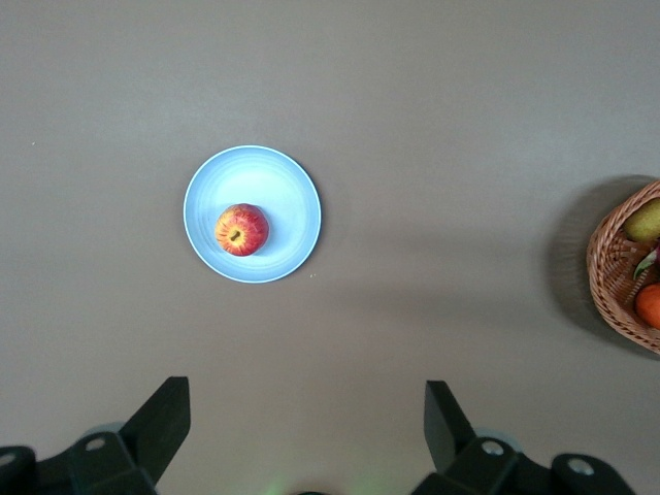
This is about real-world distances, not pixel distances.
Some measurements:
- distance from the spot at <331, 114> to the spot at <270, 241>: 8 inches
- distance from the spot at <307, 201> to the spot at <317, 306>: 6 inches
- distance from the spot at <79, 430> to the spot at <437, 106>: 31 inches
- depth of the spot at <270, 241>: 24 inches
- the spot at <307, 201> depth value: 23 inches
- the spot at <257, 125> camera distance: 23 inches
- farther from lens, the spot at <79, 430> or the spot at <331, 114>: the spot at <79, 430>
